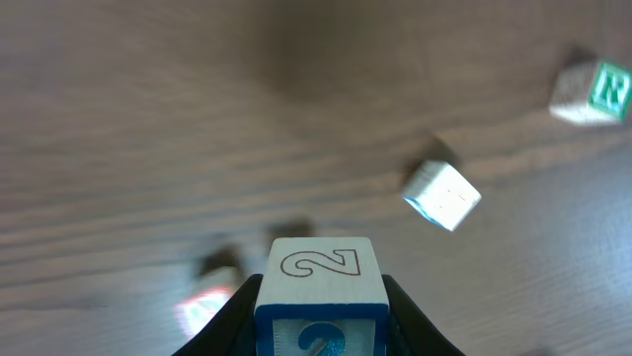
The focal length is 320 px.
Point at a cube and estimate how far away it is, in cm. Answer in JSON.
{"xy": [591, 93], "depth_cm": 20.1}
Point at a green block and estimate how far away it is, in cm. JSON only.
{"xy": [610, 92], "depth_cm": 20.2}
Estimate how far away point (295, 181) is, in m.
0.210
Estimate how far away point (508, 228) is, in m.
0.235
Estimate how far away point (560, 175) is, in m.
0.236
